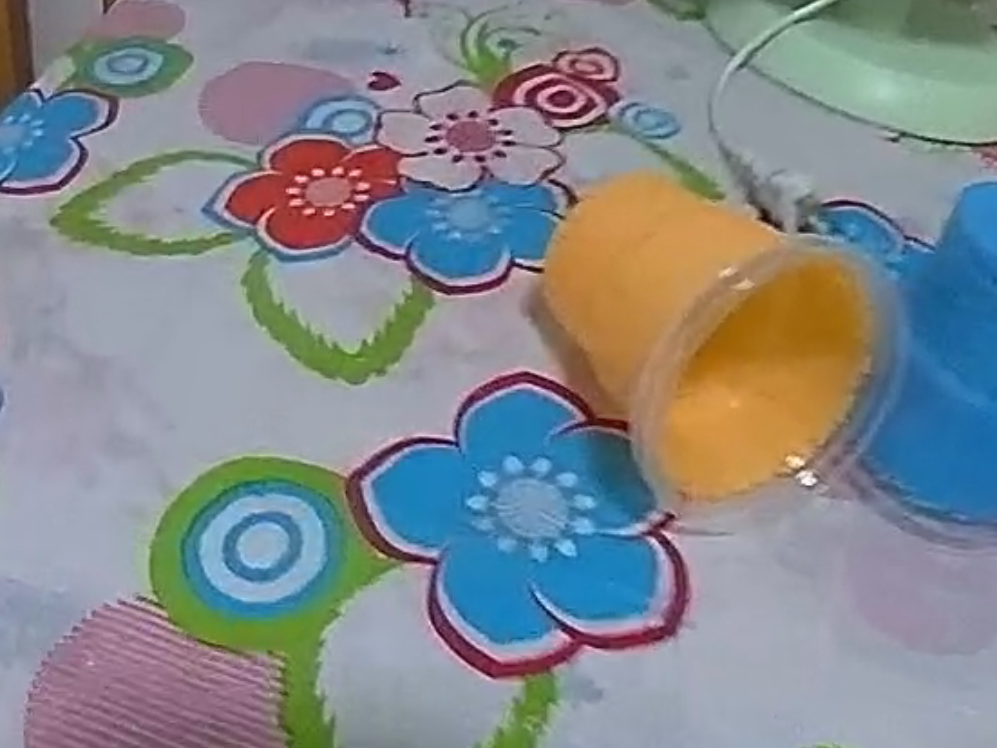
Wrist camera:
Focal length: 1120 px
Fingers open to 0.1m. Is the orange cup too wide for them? no
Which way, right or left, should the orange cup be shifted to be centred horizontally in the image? left
